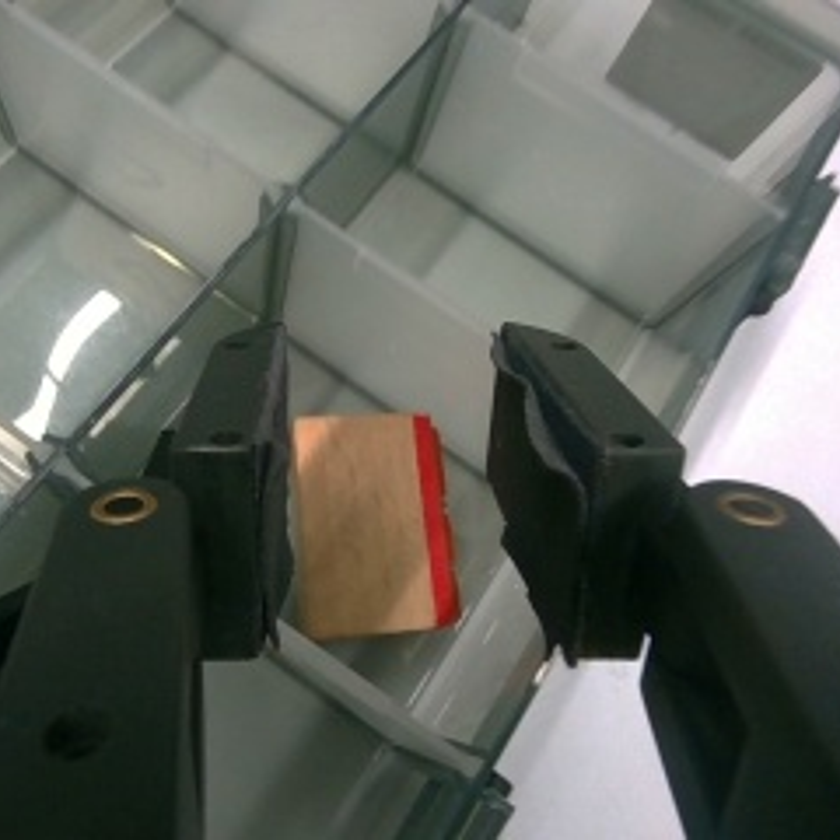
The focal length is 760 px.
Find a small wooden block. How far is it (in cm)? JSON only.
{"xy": [379, 582], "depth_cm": 11.0}
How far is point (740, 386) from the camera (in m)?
0.158
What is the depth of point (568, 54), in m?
0.181
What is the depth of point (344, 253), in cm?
11.1
